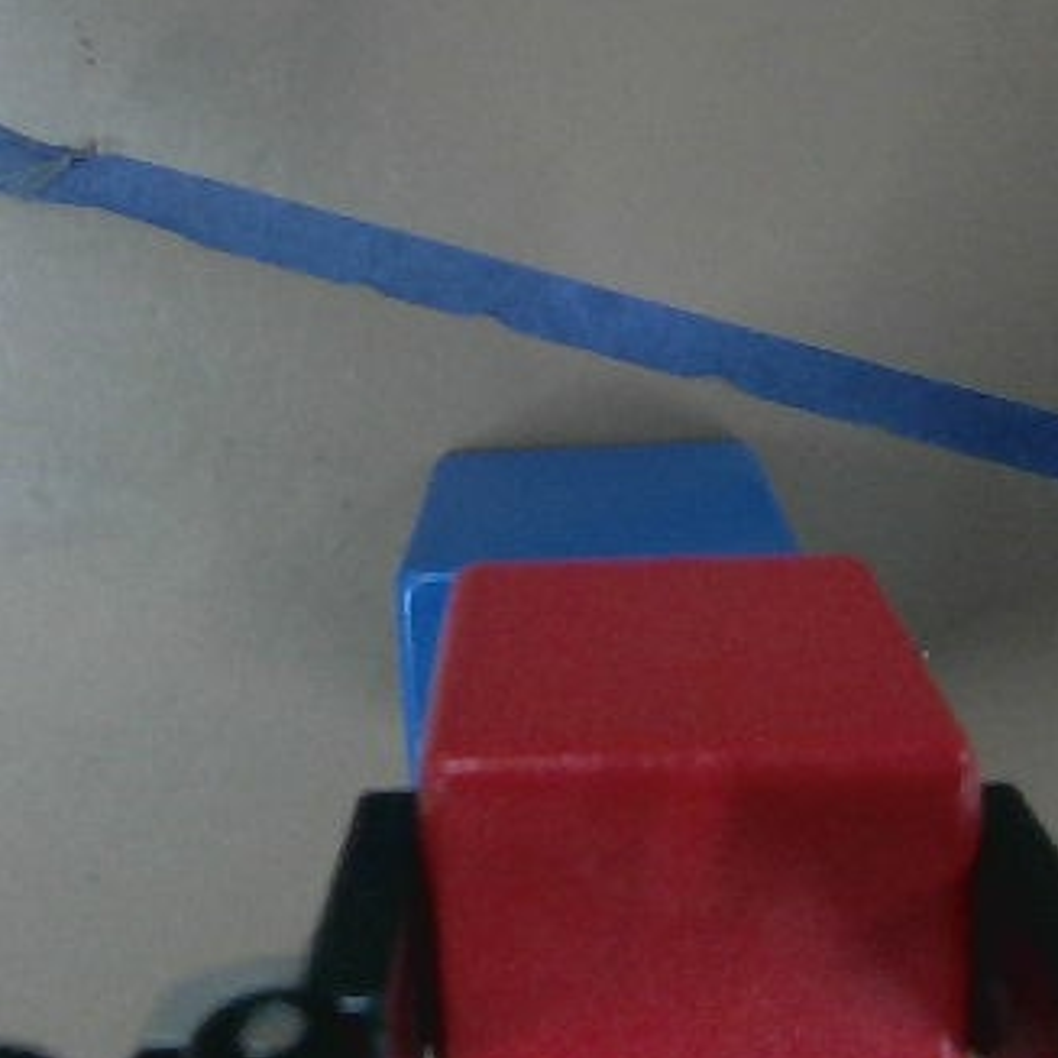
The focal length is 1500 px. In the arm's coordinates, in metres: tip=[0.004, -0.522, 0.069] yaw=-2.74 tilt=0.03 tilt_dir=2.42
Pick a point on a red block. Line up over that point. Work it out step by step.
Red block: pixel (700, 771)
Going straight down, the gripper lands at: (683, 868)
Gap right in the image ~ 0.000 m
Gap up in the image ~ 0.022 m
Image right, in the arm's axes = (cos(yaw), sin(yaw)) = (cos(-2.74), sin(-2.74)) = (-0.920, -0.391)
Image up, in the arm's axes = (-sin(yaw), cos(yaw)) = (0.391, -0.920)
Move = gap right * image right + gap up * image up = 0.000 * (-0.920, -0.391) + 0.022 * (0.391, -0.920) = (0.009, -0.020) m
New position = tip + move = (0.004, -0.522) + (0.009, -0.020) = (0.013, -0.542) m
Length of the move = sqrt(0.009**2 + (-0.020)**2) = 0.022 m
Lined up already (within 0.02 m)? 0.022 >= 0.02, so no
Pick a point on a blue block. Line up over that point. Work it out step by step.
Blue block: pixel (577, 503)
Going straight down, the gripper lands at: (683, 868)
Gap right in the image ~ -0.010 m
Gap up in the image ~ 0.029 m
Image right, in the arm's axes = (cos(yaw), sin(yaw)) = (cos(-2.74), sin(-2.74)) = (-0.920, -0.391)
Image up, in the arm's axes = (-sin(yaw), cos(yaw)) = (0.391, -0.920)
Move = gap right * image right + gap up * image up = -0.010 * (-0.920, -0.391) + 0.029 * (0.391, -0.920) = (0.021, -0.023) m
New position = tip + move = (0.004, -0.522) + (0.021, -0.023) = (0.025, -0.545) m
Length of the move = sqrt(0.021**2 + (-0.023)**2) = 0.031 m
Lined up already (within 0.02 m)? 0.031 >= 0.02, so no
